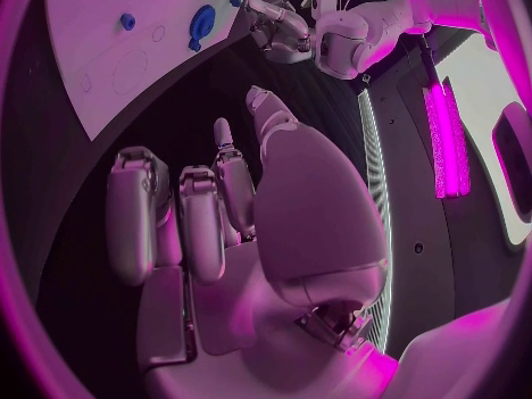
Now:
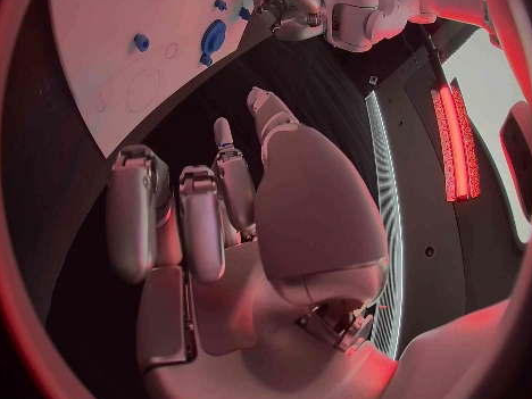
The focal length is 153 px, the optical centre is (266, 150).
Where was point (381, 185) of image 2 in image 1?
[371, 183]
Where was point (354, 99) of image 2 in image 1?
[346, 96]
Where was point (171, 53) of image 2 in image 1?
[158, 36]
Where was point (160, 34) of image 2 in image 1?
[148, 15]
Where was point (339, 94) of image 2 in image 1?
[331, 90]
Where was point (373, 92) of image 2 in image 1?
[365, 90]
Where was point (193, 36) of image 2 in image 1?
[182, 20]
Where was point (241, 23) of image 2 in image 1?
[232, 10]
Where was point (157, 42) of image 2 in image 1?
[144, 23]
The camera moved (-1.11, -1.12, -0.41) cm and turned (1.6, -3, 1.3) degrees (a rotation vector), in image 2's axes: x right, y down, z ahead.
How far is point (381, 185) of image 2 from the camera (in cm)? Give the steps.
In image 1: (371, 183)
Lens distortion: too large to triangulate
Depth by eye ≈ 134.8 cm
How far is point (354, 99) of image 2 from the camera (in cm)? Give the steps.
In image 1: (346, 96)
Lens distortion: too large to triangulate
Depth by eye ≈ 209.3 cm
